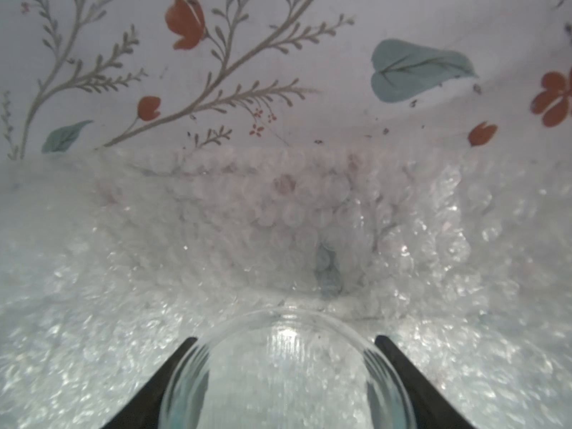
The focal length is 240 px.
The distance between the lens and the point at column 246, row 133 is 95 mm.
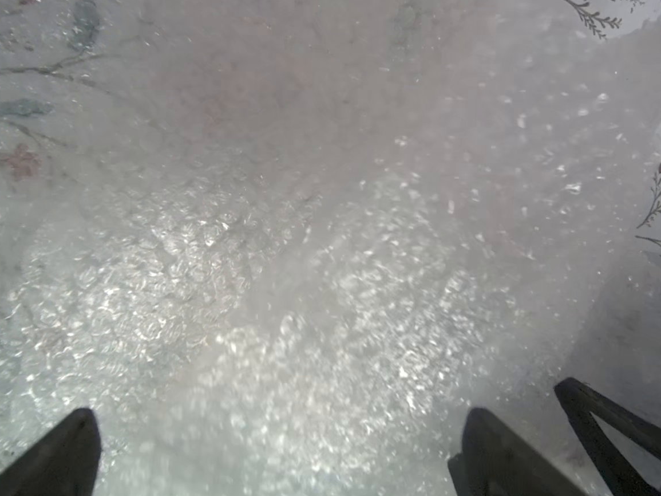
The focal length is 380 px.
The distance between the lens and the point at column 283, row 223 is 194 mm.
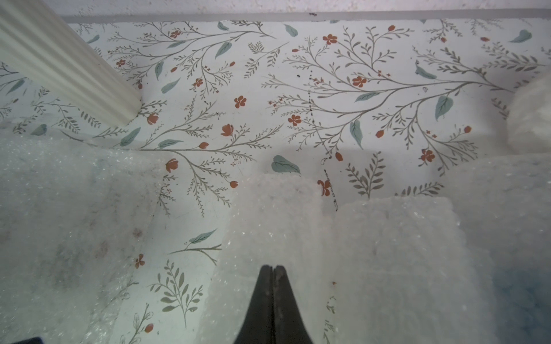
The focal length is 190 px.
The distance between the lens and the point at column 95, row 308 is 182 mm.
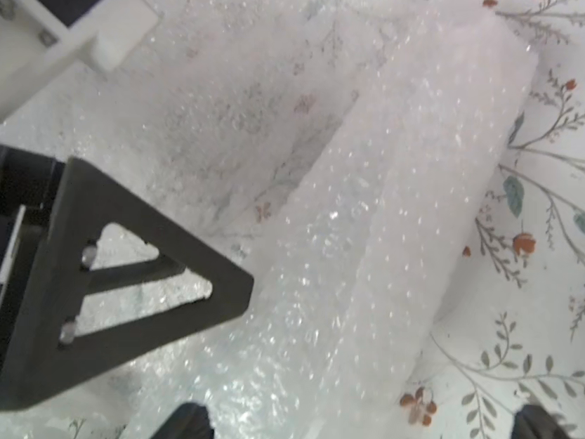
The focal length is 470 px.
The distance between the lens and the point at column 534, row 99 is 261 mm.
